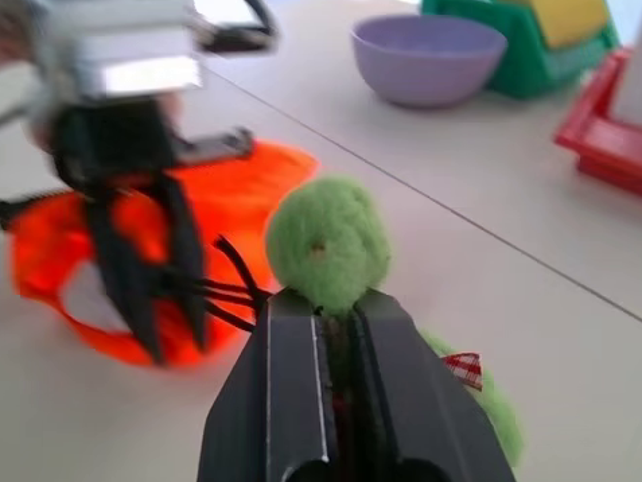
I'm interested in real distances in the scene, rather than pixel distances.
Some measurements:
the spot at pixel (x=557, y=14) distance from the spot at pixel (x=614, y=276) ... 11.4 inches
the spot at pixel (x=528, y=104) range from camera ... 19.8 inches
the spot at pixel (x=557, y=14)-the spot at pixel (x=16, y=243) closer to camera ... the spot at pixel (x=16, y=243)
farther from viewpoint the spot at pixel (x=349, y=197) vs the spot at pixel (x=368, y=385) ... the spot at pixel (x=349, y=197)
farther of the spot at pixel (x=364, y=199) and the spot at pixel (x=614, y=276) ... the spot at pixel (x=614, y=276)
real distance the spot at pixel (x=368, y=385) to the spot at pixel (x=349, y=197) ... 1.4 inches
